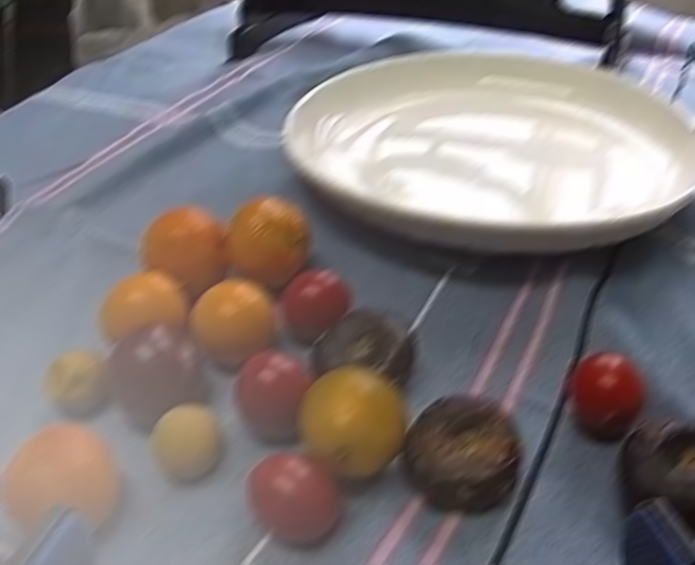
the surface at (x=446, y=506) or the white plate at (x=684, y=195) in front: The surface at (x=446, y=506).
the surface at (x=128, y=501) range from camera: 8.7 inches.
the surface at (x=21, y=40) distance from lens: 64.0 inches.
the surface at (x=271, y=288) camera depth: 12.1 inches.
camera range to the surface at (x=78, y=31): 50.5 inches.
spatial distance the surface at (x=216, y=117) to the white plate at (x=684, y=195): 12.3 inches.
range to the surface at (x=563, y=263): 12.1 inches.
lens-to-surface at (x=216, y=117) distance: 17.9 inches.
